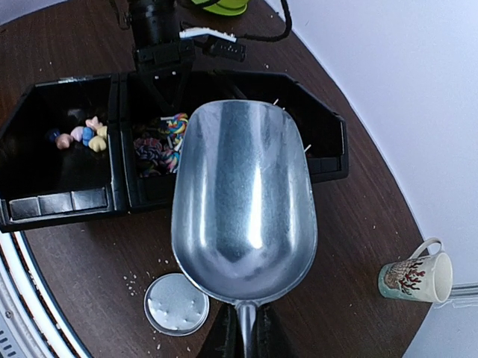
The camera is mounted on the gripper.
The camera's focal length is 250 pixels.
If the camera's far clipping plane were pulled steadily inward, which of the silver metal scoop located at (244, 229) or the round metal lid located at (176, 307) would get clipped first?

the round metal lid

To move the view from the patterned mug located at (422, 279) over to the silver metal scoop located at (244, 229), should the camera pan left or right?

left

From the viewpoint of someone facing the lens, which side is the silver metal scoop located at (244, 229) on when compared to the patterned mug located at (422, 279), left or right?

right

Would a small leftward shift of the gripper, as seen by the wrist camera, take it away from or toward the round metal lid located at (176, 307)?

toward

If the two were slid sideways, each keeping its distance from the camera, until they overlapped in the picture, which of the silver metal scoop located at (244, 229) or the round metal lid located at (176, 307) would be partly hidden?

the round metal lid

